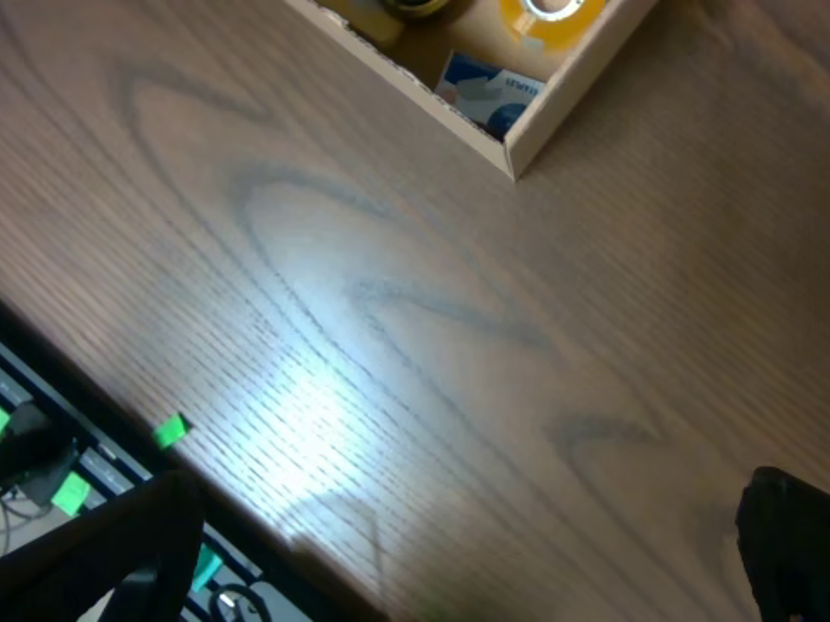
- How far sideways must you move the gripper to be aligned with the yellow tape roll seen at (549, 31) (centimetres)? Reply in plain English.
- That's 4.2 cm right.
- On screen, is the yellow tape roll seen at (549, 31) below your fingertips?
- No.
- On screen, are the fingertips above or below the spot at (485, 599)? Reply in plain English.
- The fingertips appear above the spot at (485, 599) in the camera image.
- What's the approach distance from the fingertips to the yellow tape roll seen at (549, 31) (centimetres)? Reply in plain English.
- Still 24.1 cm.
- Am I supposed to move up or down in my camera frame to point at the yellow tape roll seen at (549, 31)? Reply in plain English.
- Go up.
